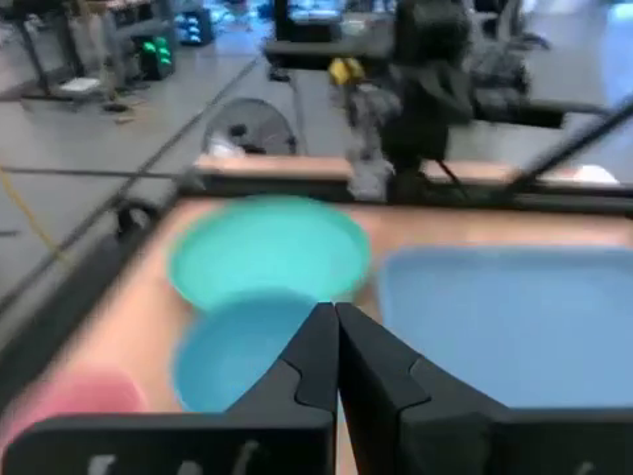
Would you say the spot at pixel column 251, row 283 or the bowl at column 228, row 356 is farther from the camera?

The farther one is the spot at pixel column 251, row 283.

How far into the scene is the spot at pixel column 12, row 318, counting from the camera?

I'd estimate 162.7 cm.

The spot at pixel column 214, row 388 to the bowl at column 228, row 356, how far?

About 3.2 cm, straight-line.

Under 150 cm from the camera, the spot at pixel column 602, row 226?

Yes.

